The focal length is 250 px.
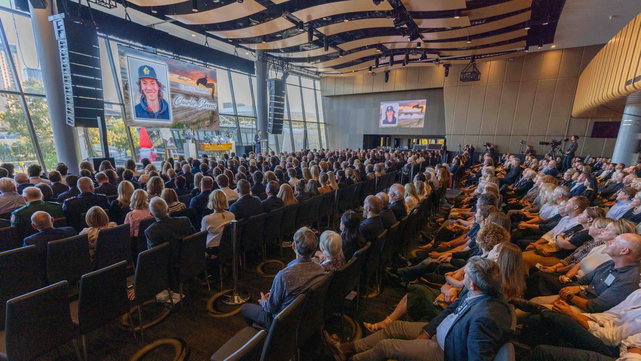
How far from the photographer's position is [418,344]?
1832 millimetres

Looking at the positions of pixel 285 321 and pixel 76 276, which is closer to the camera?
pixel 285 321

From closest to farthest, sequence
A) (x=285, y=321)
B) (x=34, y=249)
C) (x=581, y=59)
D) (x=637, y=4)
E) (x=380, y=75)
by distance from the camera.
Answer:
(x=285, y=321) → (x=34, y=249) → (x=637, y=4) → (x=581, y=59) → (x=380, y=75)

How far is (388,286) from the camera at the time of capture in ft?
11.2

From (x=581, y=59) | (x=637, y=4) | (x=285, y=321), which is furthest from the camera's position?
(x=581, y=59)

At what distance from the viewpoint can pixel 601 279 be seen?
213 cm

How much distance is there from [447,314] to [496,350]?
0.57 meters

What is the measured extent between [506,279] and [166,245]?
2.86m

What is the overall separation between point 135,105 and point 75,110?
2.82 meters

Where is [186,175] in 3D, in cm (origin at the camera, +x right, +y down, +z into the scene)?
(-309, -11, 588)

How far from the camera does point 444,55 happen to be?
1302cm

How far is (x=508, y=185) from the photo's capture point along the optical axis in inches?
281

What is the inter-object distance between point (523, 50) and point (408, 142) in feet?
26.5

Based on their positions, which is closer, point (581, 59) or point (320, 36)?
point (320, 36)

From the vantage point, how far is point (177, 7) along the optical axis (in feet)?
24.8

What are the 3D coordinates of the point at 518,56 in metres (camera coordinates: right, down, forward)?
(10.96, -6.83, 14.11)

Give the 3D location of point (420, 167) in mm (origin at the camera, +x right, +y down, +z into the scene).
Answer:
(3761, -481, 9594)

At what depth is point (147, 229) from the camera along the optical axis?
262 centimetres

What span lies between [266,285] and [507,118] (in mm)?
16922

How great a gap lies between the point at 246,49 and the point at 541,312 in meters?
13.2

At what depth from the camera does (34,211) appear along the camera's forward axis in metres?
3.02

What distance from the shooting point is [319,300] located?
1.91 metres
